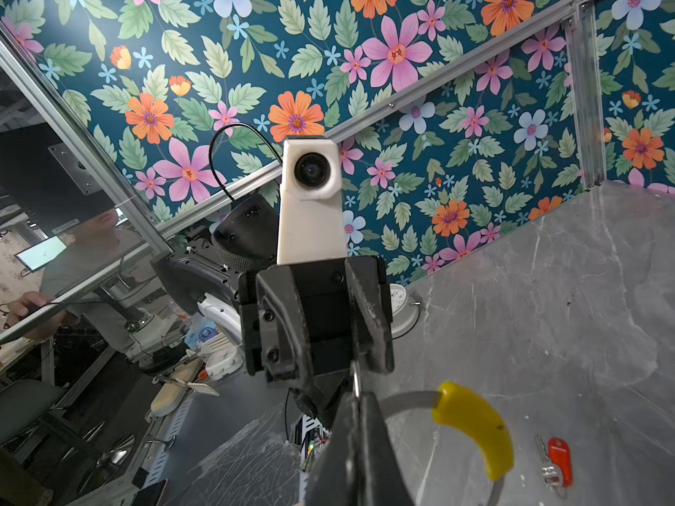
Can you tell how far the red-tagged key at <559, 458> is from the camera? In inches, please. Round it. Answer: It's 13 inches away.
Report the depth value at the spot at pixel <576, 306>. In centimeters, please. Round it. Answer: That's 45 centimeters.
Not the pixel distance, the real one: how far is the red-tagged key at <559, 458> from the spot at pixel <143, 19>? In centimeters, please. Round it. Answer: It's about 91 centimeters.
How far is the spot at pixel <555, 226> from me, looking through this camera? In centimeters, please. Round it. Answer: Depth: 61 centimeters.
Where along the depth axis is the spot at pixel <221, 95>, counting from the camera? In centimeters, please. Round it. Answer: About 59 centimeters from the camera.
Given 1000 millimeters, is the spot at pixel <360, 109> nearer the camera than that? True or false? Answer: True.
